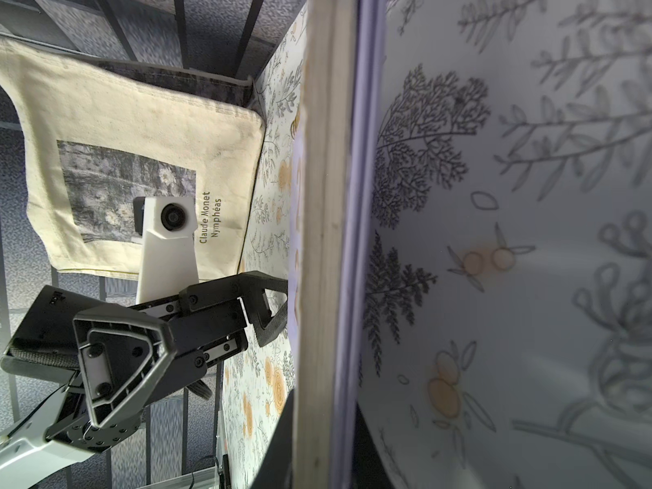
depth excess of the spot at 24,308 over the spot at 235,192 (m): 0.142
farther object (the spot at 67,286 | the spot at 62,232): spot at 67,286
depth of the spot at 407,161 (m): 0.111
